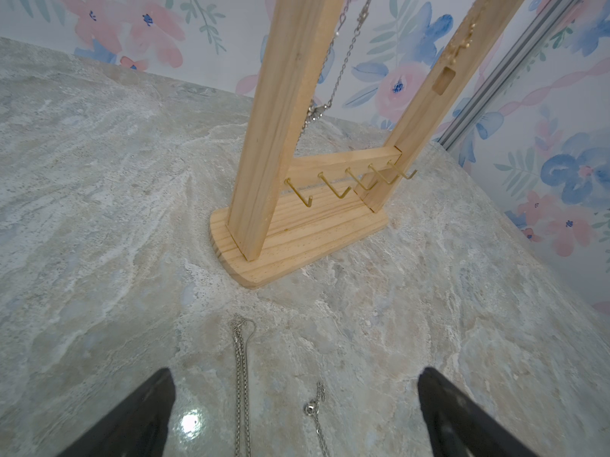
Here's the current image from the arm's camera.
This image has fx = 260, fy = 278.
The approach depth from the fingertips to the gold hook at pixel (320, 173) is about 174 mm.
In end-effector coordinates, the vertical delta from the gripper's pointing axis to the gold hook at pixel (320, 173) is 26 mm up.
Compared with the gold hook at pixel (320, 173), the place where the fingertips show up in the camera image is lower.
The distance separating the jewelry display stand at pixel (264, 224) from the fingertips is 132 mm.
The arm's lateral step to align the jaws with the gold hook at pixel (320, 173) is 20 mm to the right.
